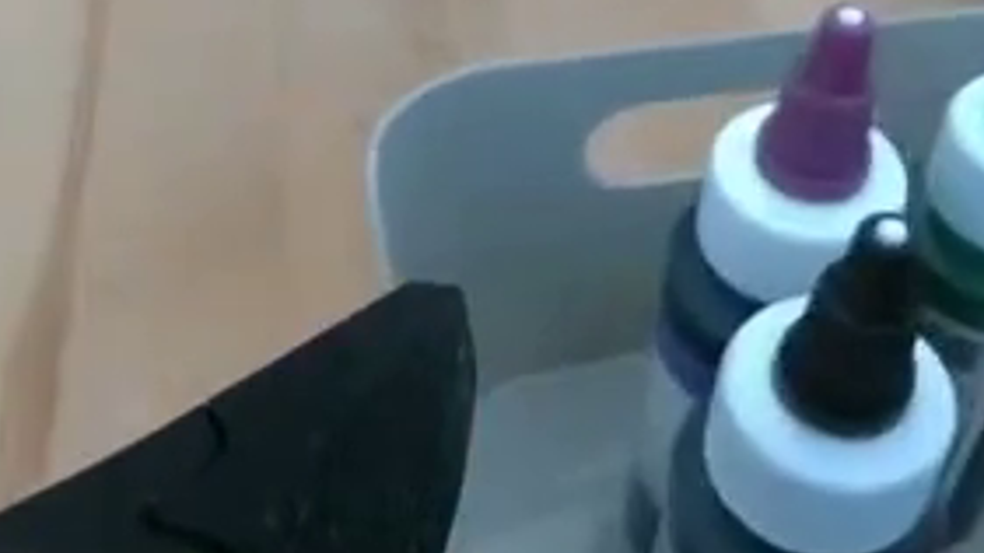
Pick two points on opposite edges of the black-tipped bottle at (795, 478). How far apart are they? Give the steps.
Actual span: about 3.2 cm
Opposite edges: (675, 461), (935, 499)
Span in the image = sqrt((935 - 675)^2 + (499 - 461)^2) = 263 px
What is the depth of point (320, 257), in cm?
26.2
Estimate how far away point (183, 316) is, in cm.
24.6
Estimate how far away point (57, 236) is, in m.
0.260
